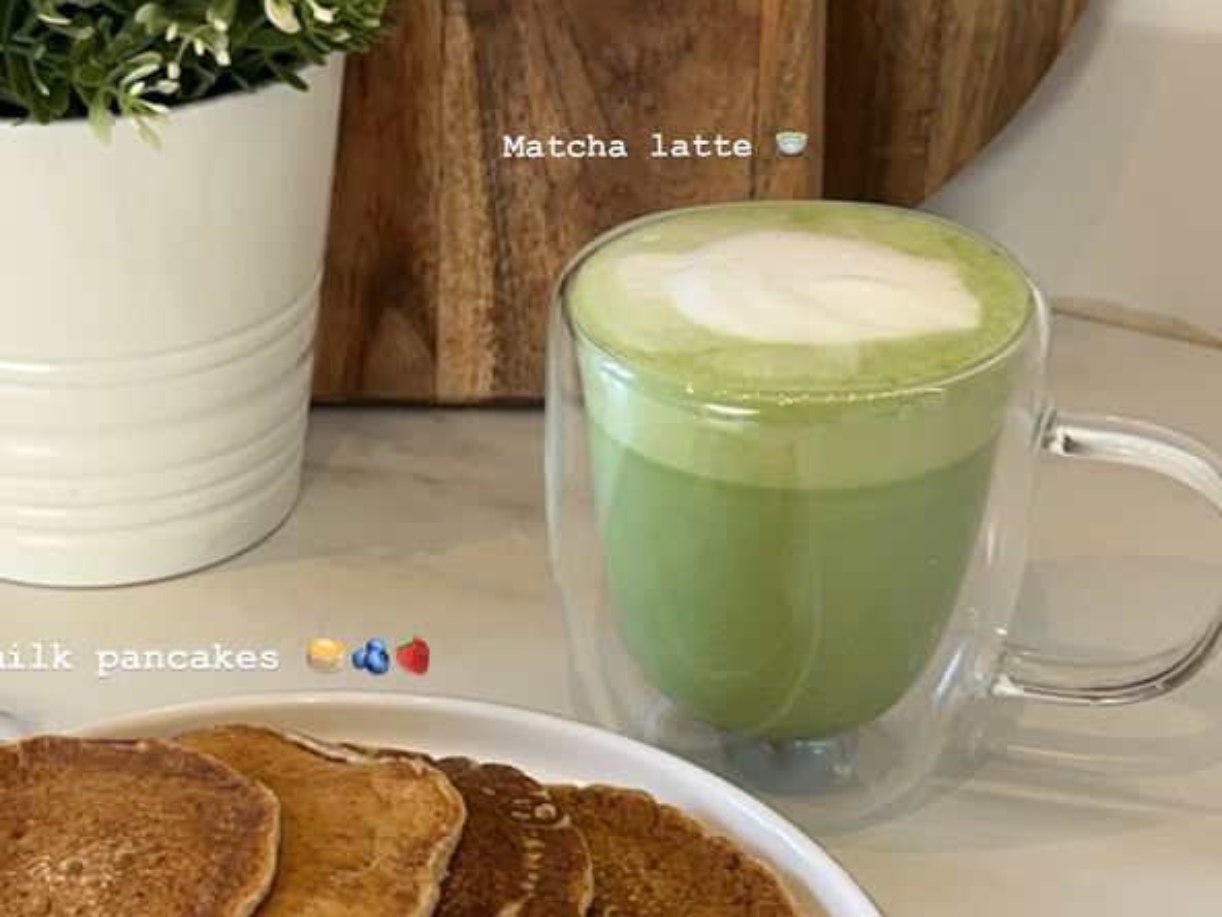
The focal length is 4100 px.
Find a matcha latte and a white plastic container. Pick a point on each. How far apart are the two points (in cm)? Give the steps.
Matcha latte: pixel (791, 447), depth ≈ 78.3 cm
White plastic container: pixel (87, 325), depth ≈ 87.5 cm
Difference across the image ≈ 14.5 cm
Depth difference = 87.5 - 78.3 = 9.2 cm
Total distance = √(difference across the image² + depth difference²) = √(14.5² + 9.2²) = 17.2 cm
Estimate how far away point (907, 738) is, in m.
0.835
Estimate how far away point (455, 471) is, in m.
0.968
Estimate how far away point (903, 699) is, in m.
0.833
